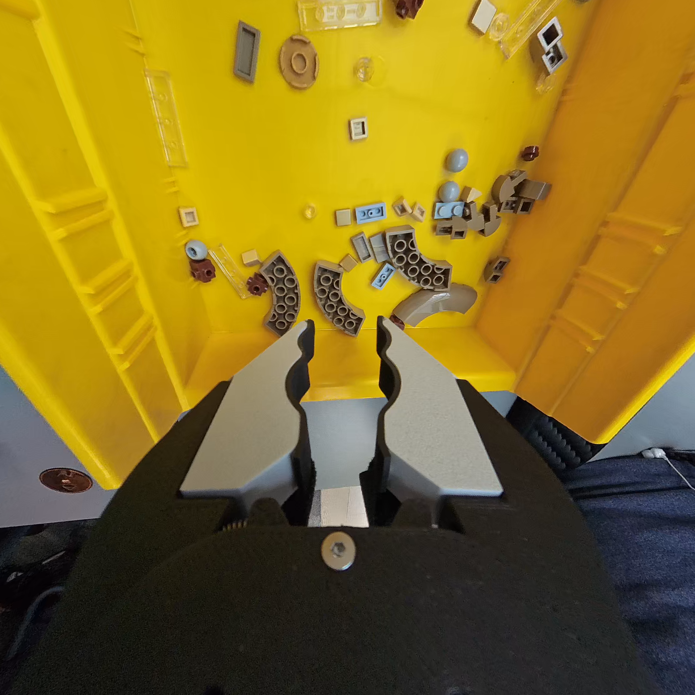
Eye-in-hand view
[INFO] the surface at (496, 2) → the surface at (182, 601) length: 21cm.
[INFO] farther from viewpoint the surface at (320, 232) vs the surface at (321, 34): The surface at (320, 232).
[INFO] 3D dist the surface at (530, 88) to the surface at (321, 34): 10cm.
